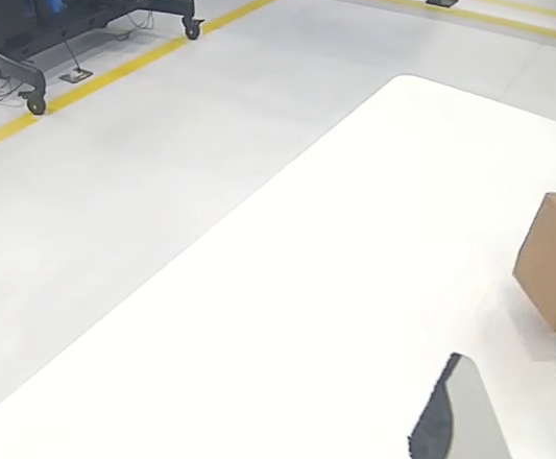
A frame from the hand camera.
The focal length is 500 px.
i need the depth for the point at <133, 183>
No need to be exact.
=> 166 centimetres.
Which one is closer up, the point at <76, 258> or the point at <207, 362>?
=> The point at <207, 362>.
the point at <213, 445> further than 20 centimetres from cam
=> Yes.
